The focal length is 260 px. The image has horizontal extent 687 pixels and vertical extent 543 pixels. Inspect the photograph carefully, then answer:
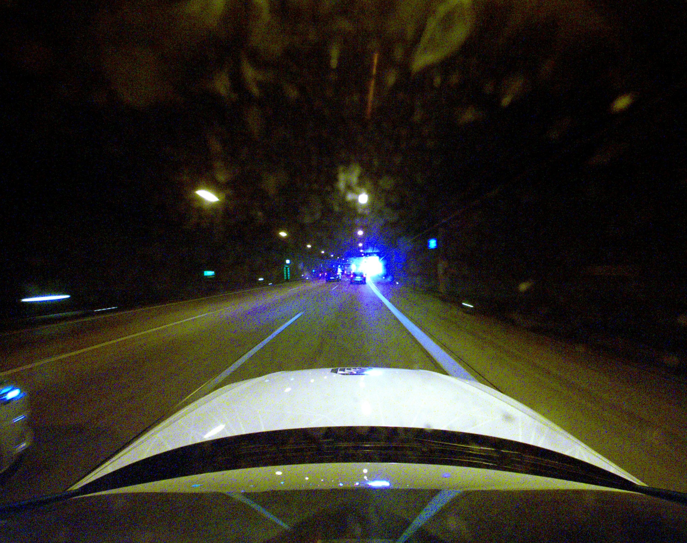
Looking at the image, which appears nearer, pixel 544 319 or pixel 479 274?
pixel 544 319

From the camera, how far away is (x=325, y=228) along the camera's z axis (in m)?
21.4

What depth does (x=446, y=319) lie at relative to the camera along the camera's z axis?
25.7 feet

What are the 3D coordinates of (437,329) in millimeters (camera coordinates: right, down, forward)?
(2248, 1481, 6498)

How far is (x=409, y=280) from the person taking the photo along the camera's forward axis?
25.7 metres

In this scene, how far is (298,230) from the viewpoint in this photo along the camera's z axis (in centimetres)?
2131

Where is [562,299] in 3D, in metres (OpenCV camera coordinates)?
(5.44, 0.74, 6.55)

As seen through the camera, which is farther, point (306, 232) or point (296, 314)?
point (306, 232)

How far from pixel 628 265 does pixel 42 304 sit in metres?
16.5

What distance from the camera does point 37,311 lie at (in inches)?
344

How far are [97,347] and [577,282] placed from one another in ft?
35.5

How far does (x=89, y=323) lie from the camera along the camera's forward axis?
27.4 feet

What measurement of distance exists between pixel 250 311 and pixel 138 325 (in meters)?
3.41

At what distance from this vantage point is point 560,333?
5470 mm

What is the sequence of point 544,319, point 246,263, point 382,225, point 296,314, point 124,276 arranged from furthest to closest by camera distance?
point 246,263 → point 382,225 → point 124,276 → point 296,314 → point 544,319

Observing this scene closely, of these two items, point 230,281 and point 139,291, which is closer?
point 139,291

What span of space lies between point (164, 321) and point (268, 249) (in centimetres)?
2423

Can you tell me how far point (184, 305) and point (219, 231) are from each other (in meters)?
8.28

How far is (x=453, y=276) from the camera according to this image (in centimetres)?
1369

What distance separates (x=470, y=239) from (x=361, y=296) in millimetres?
6502

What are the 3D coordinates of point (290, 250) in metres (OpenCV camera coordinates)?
(-8.62, -2.91, 38.56)

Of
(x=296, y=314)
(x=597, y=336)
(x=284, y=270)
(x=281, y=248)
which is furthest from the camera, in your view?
(x=284, y=270)

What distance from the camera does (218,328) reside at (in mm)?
7119
